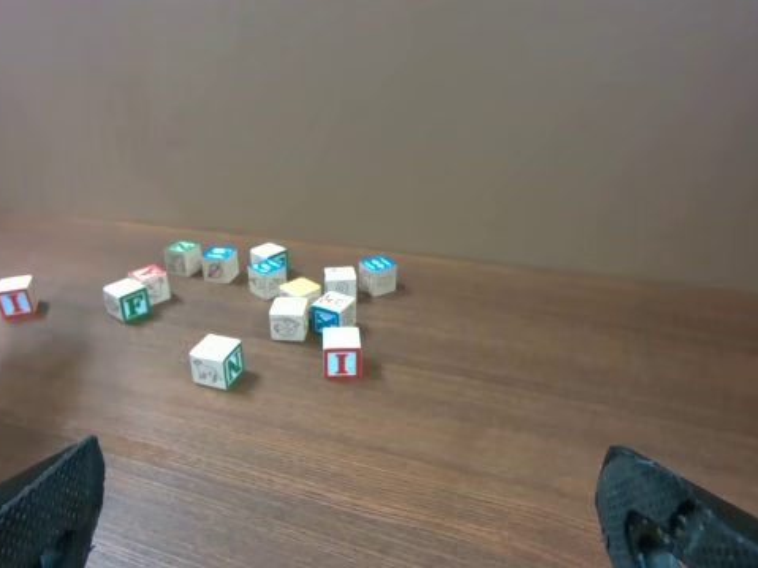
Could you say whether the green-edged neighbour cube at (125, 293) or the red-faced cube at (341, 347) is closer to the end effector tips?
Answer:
red-faced cube
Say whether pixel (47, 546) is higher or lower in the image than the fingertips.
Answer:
Lower
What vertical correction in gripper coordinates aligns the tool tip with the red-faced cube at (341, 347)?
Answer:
0.143 m down
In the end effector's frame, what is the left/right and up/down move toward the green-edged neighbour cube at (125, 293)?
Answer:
0.217 m left; 0.142 m down
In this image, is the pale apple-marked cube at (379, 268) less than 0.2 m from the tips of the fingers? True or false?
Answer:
False
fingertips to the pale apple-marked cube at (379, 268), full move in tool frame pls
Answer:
0.026 m right; 0.138 m down; 0.419 m forward
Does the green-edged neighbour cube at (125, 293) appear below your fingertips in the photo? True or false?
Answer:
False
